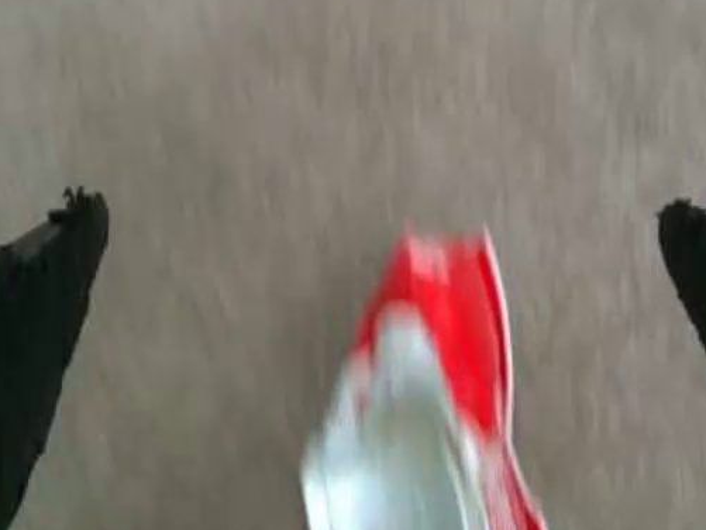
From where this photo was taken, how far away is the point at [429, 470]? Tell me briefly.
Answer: About 19 centimeters from the camera.
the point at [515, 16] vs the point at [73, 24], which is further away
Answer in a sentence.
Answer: The point at [515, 16] is the more distant one.
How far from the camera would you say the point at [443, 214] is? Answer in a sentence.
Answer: Its depth is about 29 centimeters.
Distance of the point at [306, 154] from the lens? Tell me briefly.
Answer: Maybe 28 centimeters.
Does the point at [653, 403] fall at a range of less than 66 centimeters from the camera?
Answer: yep
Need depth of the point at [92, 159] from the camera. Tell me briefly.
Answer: Approximately 26 centimeters.
